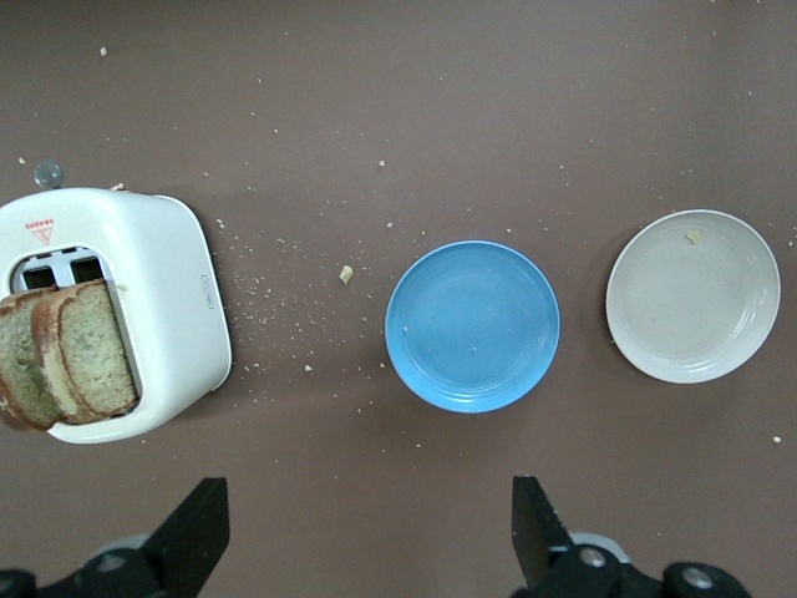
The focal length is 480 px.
Question: In the gripper frame, what's the up/down move from the current aim to the blue plate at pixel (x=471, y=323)?
Answer: Around 0.2 in up, I think.

Question: In gripper coordinates, how is the toaster offset from the fingertips?
Answer: Go 10.4 in left, 3.9 in up and 9.5 in forward.

Question: Is the tool tip left of the slice at pixel (x=84, y=364)? True or false?
Answer: False

Question: In the photo, does the blue plate appear to the left of the hand? True or false?
Answer: False

Question: From the fingertips, how far forward (along the gripper axis) is the slice at pixel (x=84, y=364)?
Answer: Something like 8.0 in.

